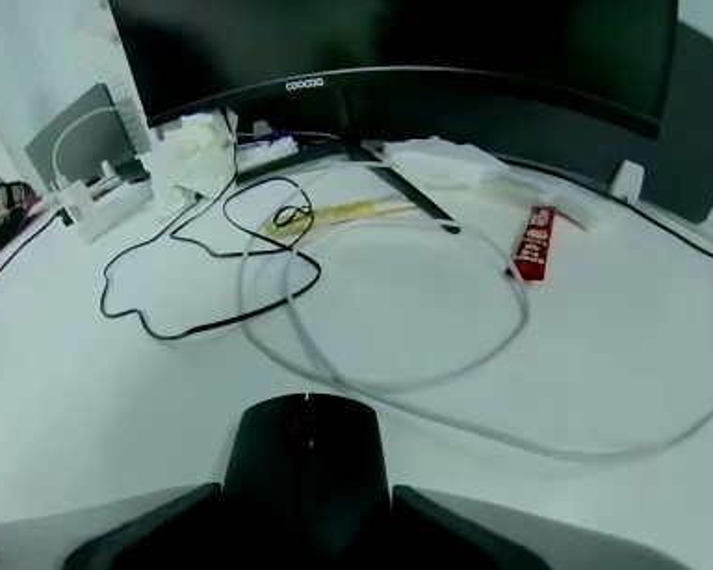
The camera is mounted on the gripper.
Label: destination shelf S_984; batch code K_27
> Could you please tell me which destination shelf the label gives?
Shelf S_984
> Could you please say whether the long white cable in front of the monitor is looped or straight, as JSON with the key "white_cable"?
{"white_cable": "looped"}
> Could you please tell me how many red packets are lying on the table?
One red packet
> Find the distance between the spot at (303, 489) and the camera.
Depth: 7.8 cm.
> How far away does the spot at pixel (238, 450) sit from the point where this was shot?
Estimated at 9.1 cm.
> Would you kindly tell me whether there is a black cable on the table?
Yes, there is a black cable on the table.
